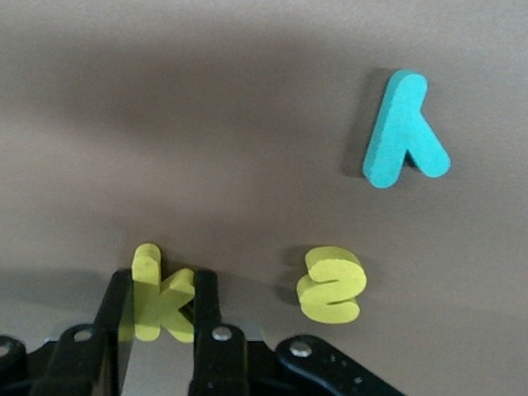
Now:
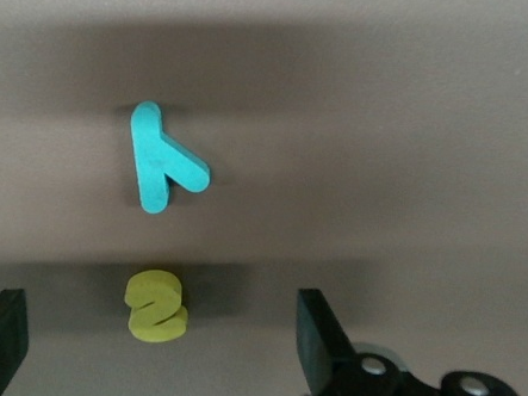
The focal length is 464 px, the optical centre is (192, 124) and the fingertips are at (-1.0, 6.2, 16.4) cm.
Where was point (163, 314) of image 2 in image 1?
[342, 295]
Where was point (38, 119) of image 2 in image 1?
[287, 57]
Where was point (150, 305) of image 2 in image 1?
[332, 283]
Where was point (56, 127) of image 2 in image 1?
[303, 70]
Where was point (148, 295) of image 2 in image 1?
[334, 272]
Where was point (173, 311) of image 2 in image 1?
[352, 295]
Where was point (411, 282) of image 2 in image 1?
out of view
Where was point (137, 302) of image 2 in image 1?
[321, 276]
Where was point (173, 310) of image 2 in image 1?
[353, 293]
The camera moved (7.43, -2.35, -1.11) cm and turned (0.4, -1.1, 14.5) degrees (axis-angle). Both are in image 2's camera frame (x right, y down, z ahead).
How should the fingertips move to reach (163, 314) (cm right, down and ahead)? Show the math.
Match in image 1: (342, 295)
Lens distortion: small
With the camera's turn undone = (342, 295) rotated by (-0.4, 1.1, -14.5) degrees = (391, 255)
Disparity in x = 391 - 163 = 228 px
Pixels from centre = 391 - 192 = 199 px
Depth = (focal length * move right - pixels from centre * move ahead) / disparity = (464 * 7.43 - 199 * (-1.11)) / 228 = (3447.52 - (-220.89)) / 228 = 3668.41 / 228 = 16.1 cm
Right of the camera = (x - centre x) * depth / focal length = (163 - 192) * 16.1 / 464 = -1.0 cm
Down from the camera = (y - centre y) * depth / focal length = (314 - 124) * 16.1 / 464 = 6.6 cm
From the fingertips = (right, down, depth) - fingertips = (-1.0, 6.6, 16.1) - (-1.0, 6.2, 16.4) = (0.0, 0.4, -0.3) cm
Between the fingers? yes
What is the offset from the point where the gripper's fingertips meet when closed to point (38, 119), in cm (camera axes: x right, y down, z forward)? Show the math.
Match in image 1: (287, 57)
Lens distortion: small
With the camera's turn undone = (287, 57) rotated by (-0.4, 1.1, -14.5) degrees = (277, 37)
Disparity in x = 277 - 38 = 239 px
Pixels from centre = 277 - 192 = 85 px
Depth = (focal length * move right - pixels from centre * move ahead) / disparity = (464 * 7.43 - 85 * (-1.11)) / 239 = (3447.52 - (-94.35)) / 239 = 3541.87 / 239 = 14.8 cm
Right of the camera = (x - centre x) * depth / focal length = (38 - 192) * 14.8 / 464 = -4.9 cm
Down from the camera = (y - centre y) * depth / focal length = (119 - 124) * 14.8 / 464 = -0.2 cm
From the fingertips = (right, down, depth) - fingertips = (-4.9, -0.2, 14.8) - (-1.0, 6.2, 16.4) = (-3.9, -6.4, -1.6) cm
Between the fingers? no
